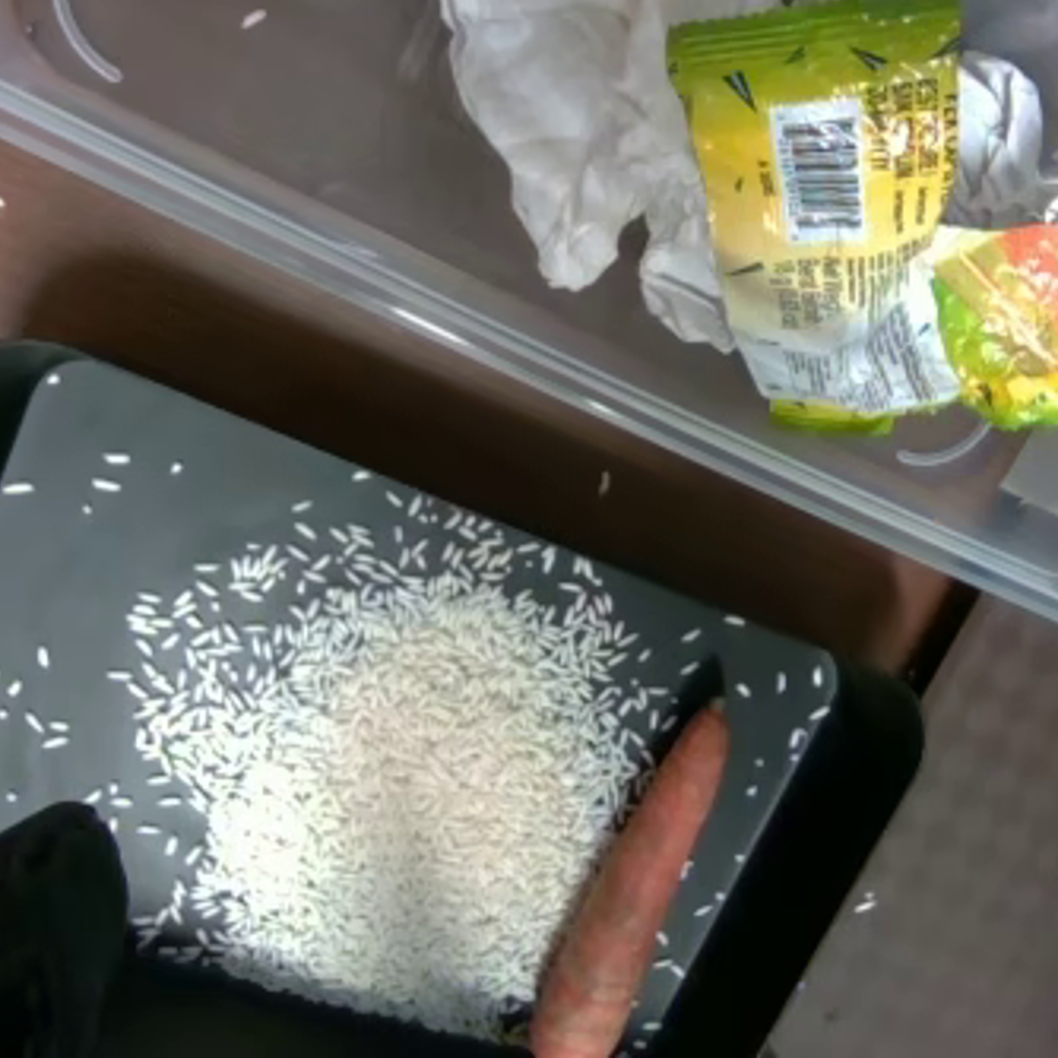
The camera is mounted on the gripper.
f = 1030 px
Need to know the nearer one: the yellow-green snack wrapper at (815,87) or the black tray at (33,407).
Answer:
yellow-green snack wrapper
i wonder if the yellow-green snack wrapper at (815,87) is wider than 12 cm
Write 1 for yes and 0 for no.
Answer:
0
